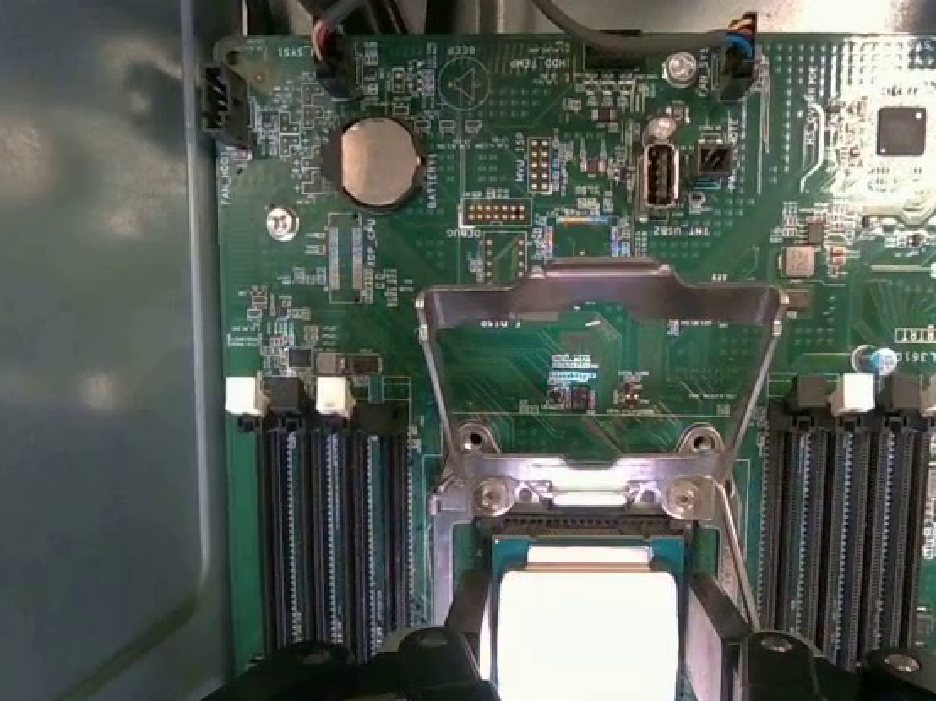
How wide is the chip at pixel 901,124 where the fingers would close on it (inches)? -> 0.4
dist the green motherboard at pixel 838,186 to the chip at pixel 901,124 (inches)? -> 0.8
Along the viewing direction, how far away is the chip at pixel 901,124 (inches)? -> 6.0
